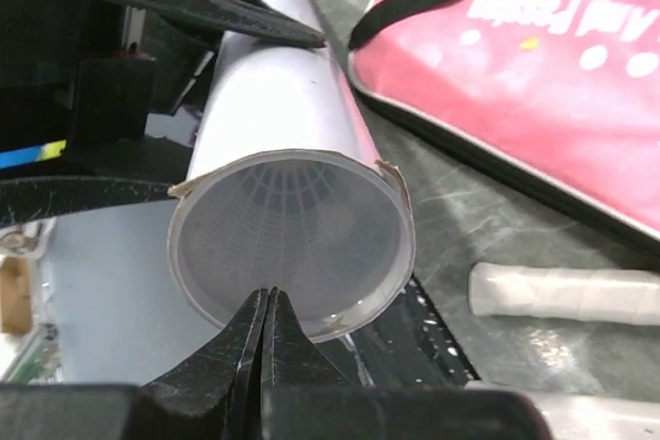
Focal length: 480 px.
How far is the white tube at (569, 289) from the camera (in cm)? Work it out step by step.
True size: about 2.5 cm
Endpoints: (568, 319), (571, 270)
Size in the image = sqrt((571 - 568)^2 + (319 - 270)^2) = 49 px
Depth = focal length * true size / size in the image = 480 * 2.5 / 49 = 24.5 cm
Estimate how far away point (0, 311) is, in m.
2.270
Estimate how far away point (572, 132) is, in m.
0.250
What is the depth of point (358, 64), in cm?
36.4
